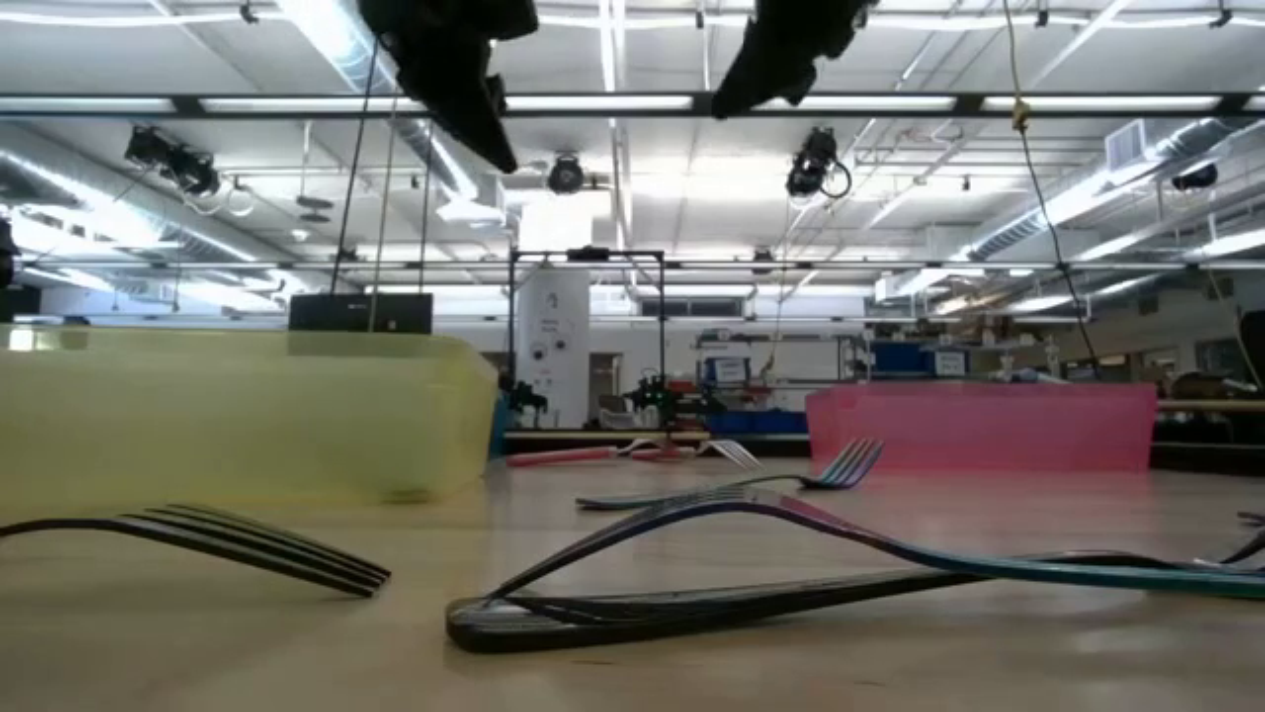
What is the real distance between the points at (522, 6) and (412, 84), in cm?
10.3
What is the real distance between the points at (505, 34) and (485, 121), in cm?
9.3
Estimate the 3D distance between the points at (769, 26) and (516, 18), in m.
0.189
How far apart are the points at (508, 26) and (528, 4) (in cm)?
2.8
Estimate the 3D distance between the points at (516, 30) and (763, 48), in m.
0.197
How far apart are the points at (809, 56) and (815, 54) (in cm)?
0.4
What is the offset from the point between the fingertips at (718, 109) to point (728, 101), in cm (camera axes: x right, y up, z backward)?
0.5, 0.0, 1.3
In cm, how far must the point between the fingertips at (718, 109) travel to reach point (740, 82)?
2.3
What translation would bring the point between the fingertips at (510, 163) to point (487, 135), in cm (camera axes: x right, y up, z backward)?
-1.3, 1.4, 1.7
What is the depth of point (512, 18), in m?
0.470
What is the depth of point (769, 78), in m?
0.402
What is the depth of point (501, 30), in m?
0.481
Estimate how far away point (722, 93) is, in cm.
40.9
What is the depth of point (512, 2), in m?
0.452
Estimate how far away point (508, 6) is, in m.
0.455
